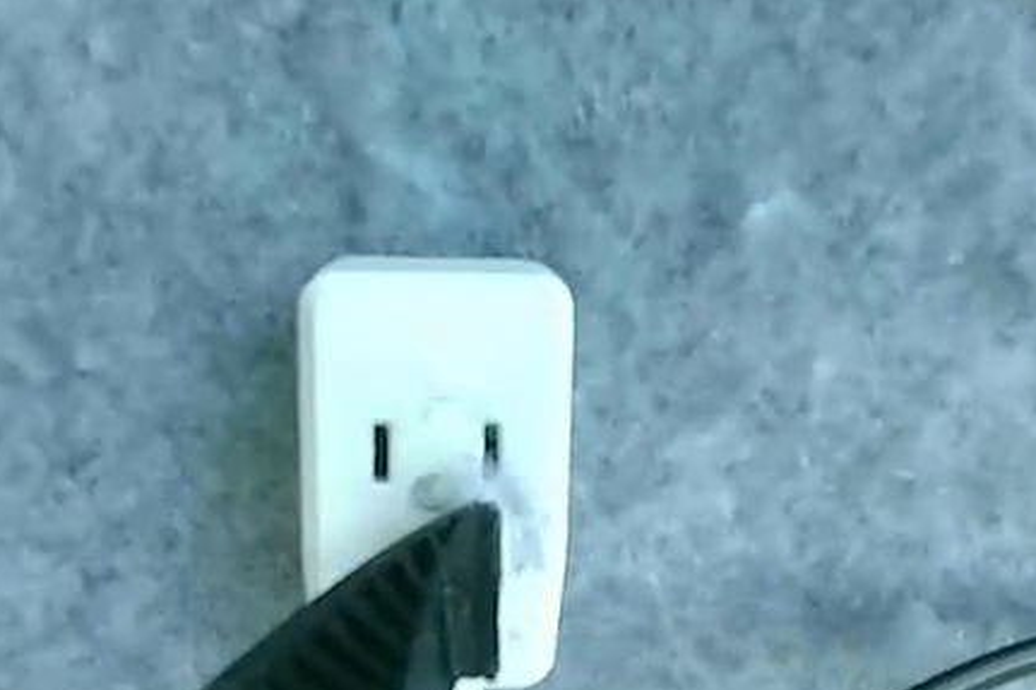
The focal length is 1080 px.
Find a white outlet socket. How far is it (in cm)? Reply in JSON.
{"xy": [433, 455], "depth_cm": 12.3}
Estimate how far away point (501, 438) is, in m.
0.12
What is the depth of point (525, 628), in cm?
12.9
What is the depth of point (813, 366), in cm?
13.8
